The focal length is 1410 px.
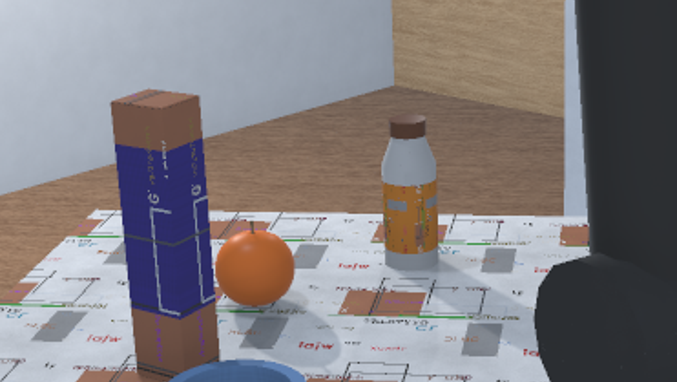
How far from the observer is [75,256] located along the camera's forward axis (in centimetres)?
123.5

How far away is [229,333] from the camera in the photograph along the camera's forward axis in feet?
3.47

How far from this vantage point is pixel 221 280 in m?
1.09

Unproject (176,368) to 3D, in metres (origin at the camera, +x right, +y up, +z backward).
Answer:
(-0.112, -0.122, -0.971)

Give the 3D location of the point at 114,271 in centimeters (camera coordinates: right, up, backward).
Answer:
(-19.1, -6.8, -119.6)

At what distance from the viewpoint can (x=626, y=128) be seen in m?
0.68

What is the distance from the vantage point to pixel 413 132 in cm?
113.7

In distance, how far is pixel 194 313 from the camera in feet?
3.17

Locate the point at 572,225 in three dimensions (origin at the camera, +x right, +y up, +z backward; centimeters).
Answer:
(20.7, -3.1, -125.3)

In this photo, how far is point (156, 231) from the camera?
3.099 feet

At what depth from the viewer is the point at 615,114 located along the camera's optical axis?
0.68 metres

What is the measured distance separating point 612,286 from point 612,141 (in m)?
0.07

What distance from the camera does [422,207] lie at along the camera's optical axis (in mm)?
1150
